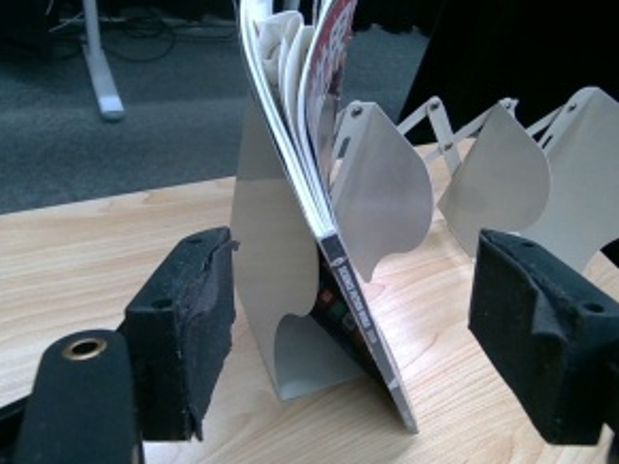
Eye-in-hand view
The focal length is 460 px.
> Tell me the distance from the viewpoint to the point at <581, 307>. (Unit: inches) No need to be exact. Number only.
3
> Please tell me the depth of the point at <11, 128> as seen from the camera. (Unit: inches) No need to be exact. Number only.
53
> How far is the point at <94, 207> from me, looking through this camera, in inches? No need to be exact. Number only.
16
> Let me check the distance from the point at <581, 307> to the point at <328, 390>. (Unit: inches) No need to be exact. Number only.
12
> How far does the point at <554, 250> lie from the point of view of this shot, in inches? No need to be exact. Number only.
19
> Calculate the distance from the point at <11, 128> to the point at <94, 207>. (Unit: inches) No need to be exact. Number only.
47
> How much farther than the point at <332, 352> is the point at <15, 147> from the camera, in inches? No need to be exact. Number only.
37
